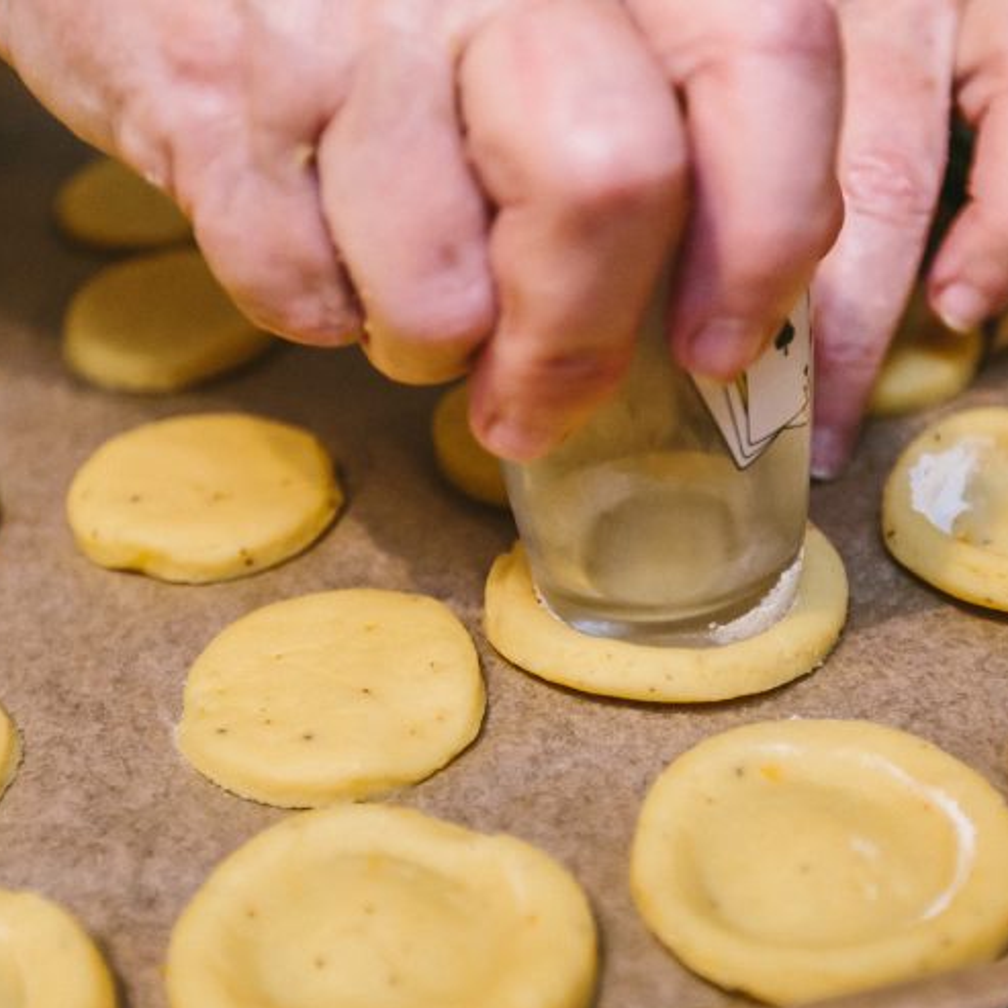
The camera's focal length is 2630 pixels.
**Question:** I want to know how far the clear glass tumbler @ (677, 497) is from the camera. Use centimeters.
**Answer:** 43.7

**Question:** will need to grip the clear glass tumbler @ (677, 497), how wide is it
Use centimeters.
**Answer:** 6.2

